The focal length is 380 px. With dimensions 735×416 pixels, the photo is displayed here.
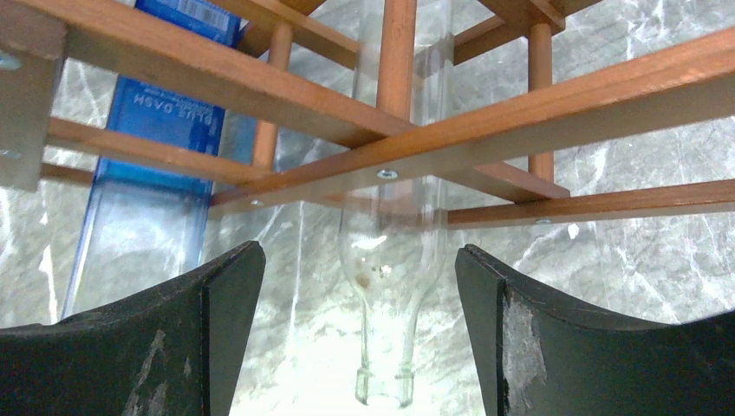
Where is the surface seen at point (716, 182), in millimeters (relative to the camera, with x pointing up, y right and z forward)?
(9, 129, 140)

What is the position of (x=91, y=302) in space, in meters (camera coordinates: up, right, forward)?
(-0.048, -0.143, 0.188)

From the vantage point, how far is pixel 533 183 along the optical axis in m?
0.176

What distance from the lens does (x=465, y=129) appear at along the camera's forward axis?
101 mm

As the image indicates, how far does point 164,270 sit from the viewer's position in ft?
0.685

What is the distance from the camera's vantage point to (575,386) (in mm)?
61

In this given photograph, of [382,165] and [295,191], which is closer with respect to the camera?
[382,165]

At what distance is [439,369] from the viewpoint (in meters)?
0.262

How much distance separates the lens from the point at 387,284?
191 millimetres

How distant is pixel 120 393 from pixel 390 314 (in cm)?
14.2

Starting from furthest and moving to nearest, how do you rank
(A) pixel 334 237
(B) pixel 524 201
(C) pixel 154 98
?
(A) pixel 334 237 → (C) pixel 154 98 → (B) pixel 524 201

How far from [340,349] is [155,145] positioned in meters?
0.181

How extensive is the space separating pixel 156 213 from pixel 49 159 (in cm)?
20.4

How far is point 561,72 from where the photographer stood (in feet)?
0.983

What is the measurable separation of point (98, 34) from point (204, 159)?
112 millimetres

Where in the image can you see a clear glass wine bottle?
[390, 251]

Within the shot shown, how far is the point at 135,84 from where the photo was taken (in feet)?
0.706

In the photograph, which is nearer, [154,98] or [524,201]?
[524,201]
